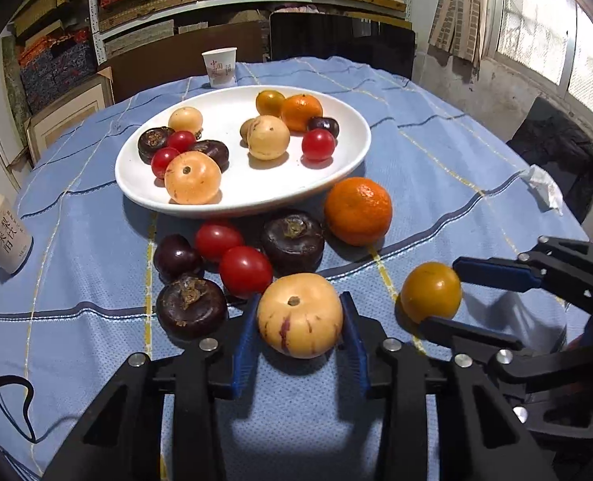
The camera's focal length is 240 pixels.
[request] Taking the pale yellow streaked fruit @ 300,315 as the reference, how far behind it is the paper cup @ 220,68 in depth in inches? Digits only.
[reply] 11.2
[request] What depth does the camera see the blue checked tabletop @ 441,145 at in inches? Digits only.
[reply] 10.5
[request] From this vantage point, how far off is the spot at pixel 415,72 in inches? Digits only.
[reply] 51.2
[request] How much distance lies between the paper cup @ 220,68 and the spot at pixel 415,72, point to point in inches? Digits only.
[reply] 64.1
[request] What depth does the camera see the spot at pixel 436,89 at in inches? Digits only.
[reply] 48.0
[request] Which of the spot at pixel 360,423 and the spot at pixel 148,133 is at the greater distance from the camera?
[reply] spot at pixel 148,133
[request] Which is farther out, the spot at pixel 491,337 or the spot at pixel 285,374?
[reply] spot at pixel 285,374
